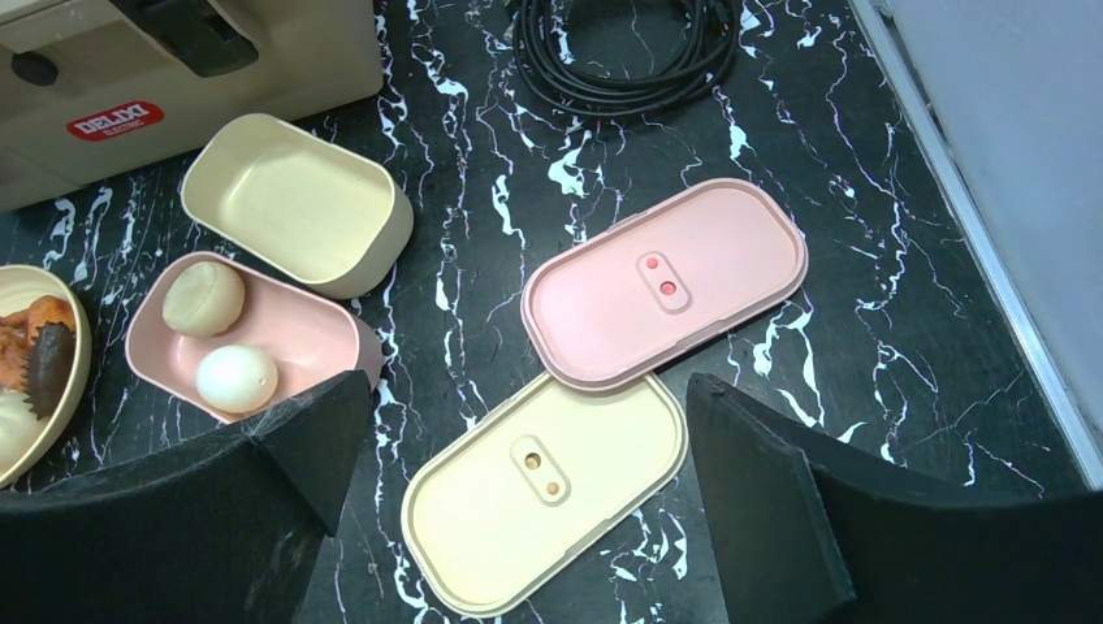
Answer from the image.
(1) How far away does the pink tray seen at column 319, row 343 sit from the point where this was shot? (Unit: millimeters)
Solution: 416 millimeters from the camera.
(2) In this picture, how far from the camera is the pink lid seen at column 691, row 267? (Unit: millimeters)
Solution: That's 376 millimeters.
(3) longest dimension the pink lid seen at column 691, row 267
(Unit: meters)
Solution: close to 0.188 meters
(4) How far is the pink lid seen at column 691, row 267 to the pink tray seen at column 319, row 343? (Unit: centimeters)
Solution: 27.3 centimeters or so.
